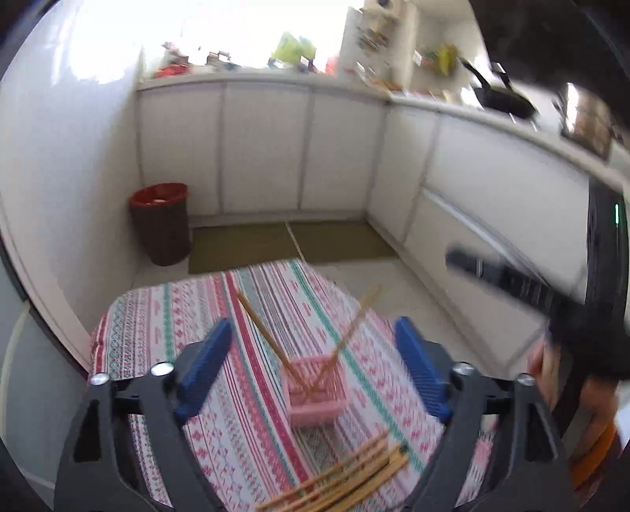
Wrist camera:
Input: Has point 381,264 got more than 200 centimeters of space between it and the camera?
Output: no
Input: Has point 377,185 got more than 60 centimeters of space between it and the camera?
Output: yes
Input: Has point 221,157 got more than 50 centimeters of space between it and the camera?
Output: yes
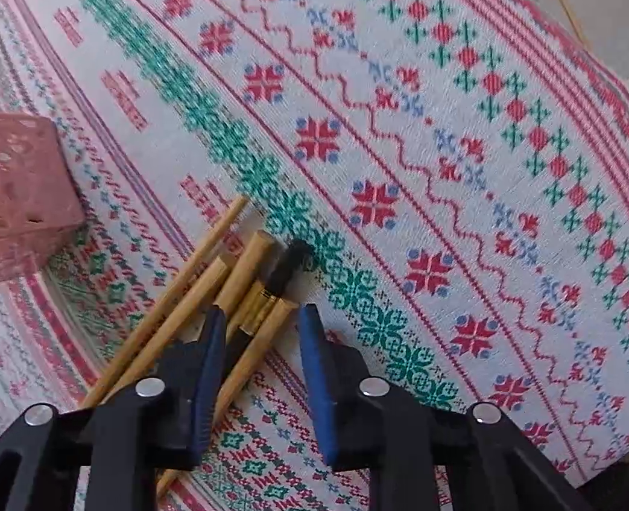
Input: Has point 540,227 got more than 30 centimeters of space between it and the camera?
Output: no
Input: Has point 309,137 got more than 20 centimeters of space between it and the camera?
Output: no
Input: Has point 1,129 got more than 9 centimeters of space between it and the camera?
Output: yes
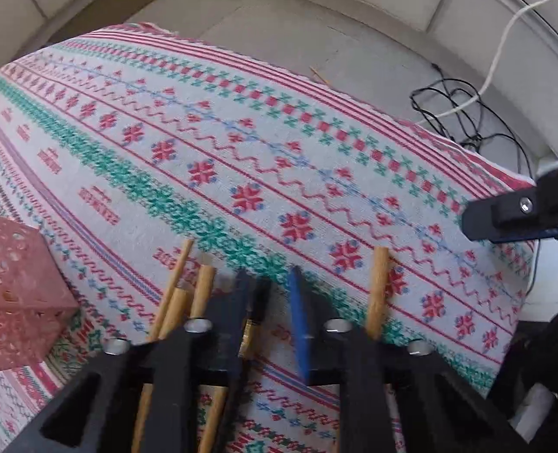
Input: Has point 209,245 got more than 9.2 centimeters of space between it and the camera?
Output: yes
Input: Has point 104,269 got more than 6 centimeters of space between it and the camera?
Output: yes
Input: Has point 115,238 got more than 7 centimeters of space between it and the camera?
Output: yes
